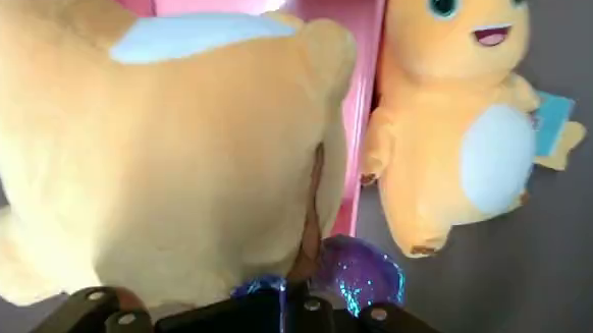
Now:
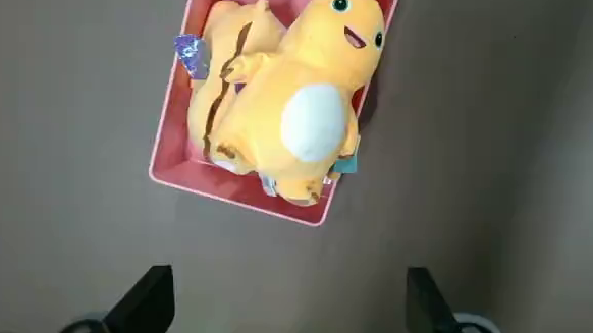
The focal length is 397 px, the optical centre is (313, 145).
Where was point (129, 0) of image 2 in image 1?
hidden
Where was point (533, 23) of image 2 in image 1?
out of view
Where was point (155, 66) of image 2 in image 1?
hidden
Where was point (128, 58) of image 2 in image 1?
hidden
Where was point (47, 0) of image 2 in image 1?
out of view
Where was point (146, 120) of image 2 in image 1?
hidden
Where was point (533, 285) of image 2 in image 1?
out of view
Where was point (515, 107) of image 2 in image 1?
out of view
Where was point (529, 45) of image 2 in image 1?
out of view
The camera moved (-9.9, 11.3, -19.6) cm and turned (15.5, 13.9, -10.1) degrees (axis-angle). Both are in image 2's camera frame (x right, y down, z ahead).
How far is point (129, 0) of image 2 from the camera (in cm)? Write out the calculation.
Same point in image 1: hidden, so can't triangulate
Depth by eye ≈ 56.5 cm
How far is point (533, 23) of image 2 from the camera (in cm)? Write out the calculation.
Same point in image 1: out of view, so can't triangulate
Depth by eye ≈ 58.2 cm
